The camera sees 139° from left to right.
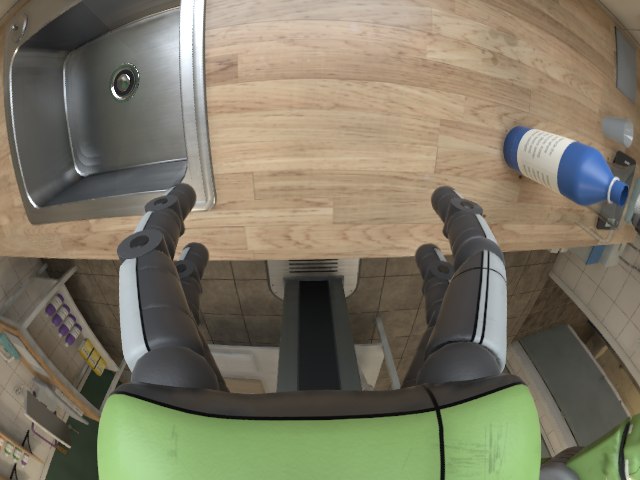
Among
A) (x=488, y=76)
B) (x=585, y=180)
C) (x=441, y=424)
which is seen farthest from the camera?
(x=488, y=76)

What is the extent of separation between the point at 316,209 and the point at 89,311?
2.599 metres

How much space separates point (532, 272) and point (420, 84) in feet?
7.293

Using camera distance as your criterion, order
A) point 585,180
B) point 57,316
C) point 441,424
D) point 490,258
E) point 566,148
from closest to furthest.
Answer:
1. point 441,424
2. point 490,258
3. point 585,180
4. point 566,148
5. point 57,316

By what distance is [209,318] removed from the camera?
67.96 inches

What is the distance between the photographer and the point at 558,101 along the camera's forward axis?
0.291m

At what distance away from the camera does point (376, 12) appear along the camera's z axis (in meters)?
0.247

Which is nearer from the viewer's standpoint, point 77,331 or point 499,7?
point 499,7

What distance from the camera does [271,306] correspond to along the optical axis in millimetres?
1681

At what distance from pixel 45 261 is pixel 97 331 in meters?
0.864

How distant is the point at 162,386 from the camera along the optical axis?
0.034 m

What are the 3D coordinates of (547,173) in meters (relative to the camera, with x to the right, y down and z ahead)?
(0.304, -0.089, 0.251)

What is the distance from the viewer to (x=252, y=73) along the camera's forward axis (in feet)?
0.934

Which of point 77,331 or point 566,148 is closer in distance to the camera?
point 566,148

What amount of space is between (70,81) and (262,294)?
4.907 ft

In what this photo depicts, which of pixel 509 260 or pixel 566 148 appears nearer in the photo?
pixel 566 148

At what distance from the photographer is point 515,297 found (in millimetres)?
1826

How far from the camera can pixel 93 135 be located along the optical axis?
0.434m

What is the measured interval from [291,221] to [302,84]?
0.647 ft

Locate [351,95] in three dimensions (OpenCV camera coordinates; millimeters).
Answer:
(41, -188, 306)

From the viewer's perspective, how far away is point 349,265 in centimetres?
124.1

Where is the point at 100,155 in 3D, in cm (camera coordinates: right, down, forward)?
(-53.5, -20.6, 46.1)

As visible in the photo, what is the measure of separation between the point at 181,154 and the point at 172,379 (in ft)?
1.848
